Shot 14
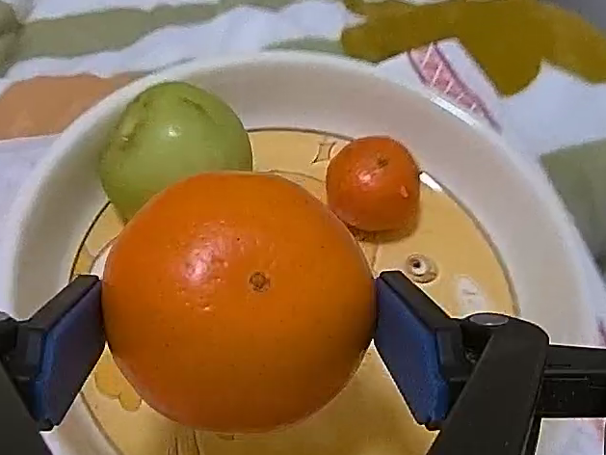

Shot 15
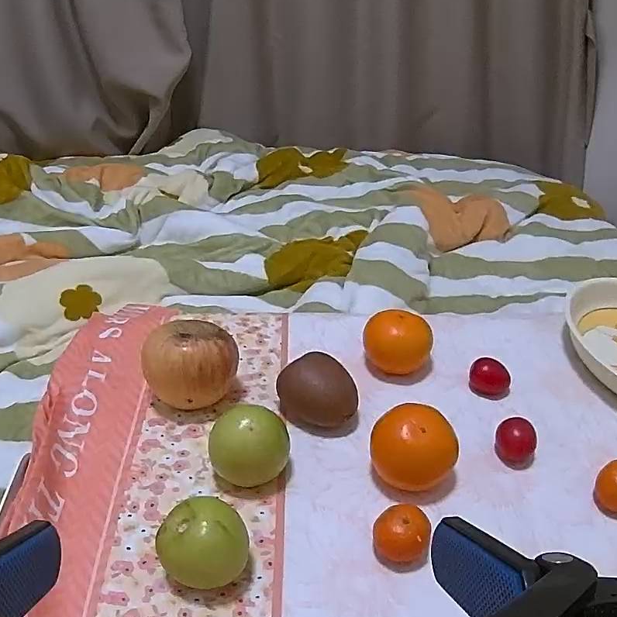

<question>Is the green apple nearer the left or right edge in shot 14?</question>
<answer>Left.</answer>
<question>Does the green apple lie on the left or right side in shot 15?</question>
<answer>Left.</answer>
